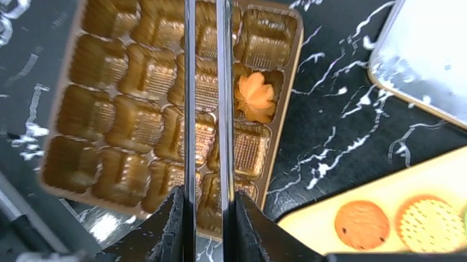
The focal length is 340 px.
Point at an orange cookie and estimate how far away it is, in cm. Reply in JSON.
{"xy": [362, 226], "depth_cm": 27.7}
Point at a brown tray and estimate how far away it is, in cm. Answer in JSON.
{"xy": [113, 150], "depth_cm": 30.2}
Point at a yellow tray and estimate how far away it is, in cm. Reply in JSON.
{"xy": [452, 177], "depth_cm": 27.4}
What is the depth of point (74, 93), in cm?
28.0
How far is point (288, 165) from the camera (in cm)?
29.7
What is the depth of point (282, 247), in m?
0.082
